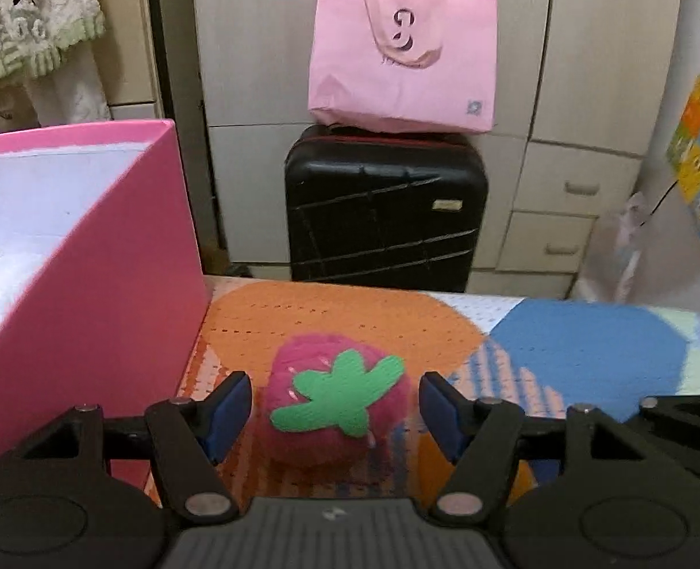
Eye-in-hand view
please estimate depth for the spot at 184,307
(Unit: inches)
7.9 in

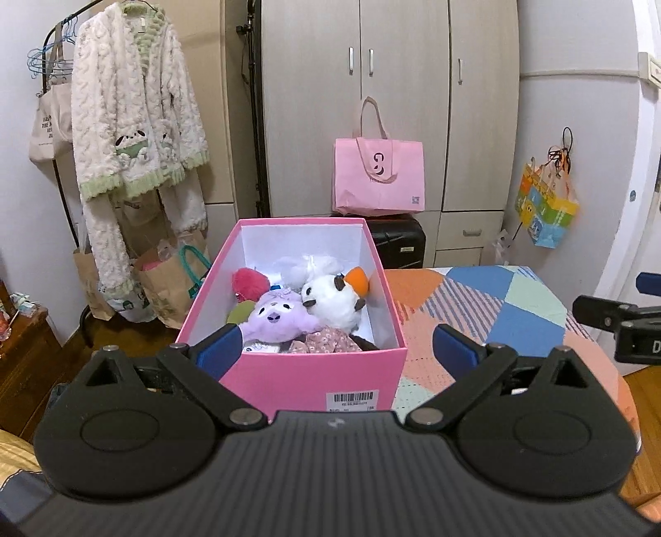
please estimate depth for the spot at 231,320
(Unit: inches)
15.3 in

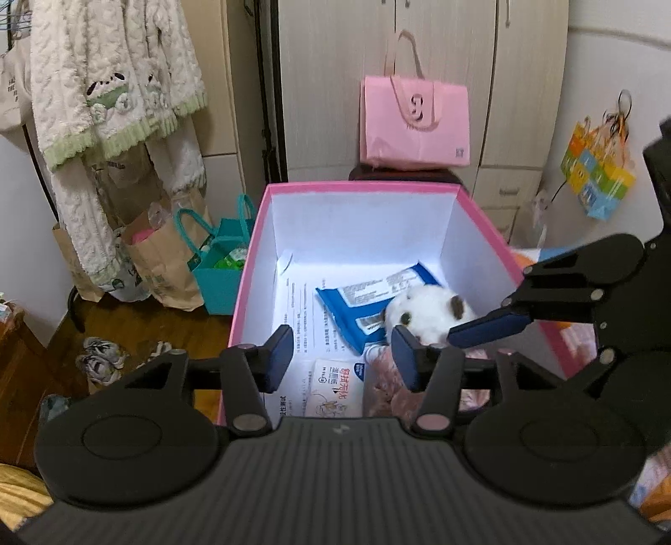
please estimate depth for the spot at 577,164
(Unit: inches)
30.6 in

